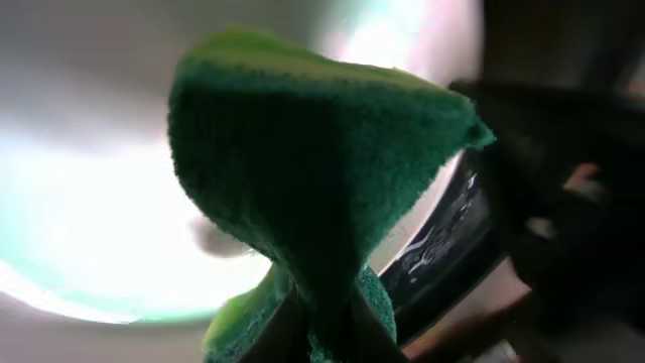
the bright plate located at (82,222) distance from lens: 4.1 inches
Euclidean pixel (90,242)–the bright plate located at (82,222): 0.3 inches
distant one of pixel (161,166), pixel (404,148): Pixel (161,166)
pixel (267,105) camera range: 3.2 inches
larger camera distance pixel (90,242) or pixel (268,135): Pixel (90,242)
pixel (2,284) depth from viewpoint: 4.0 inches
pixel (392,217) depth estimate: 3.6 inches
pixel (392,217) ↔ pixel (404,148) distance: 0.8 inches
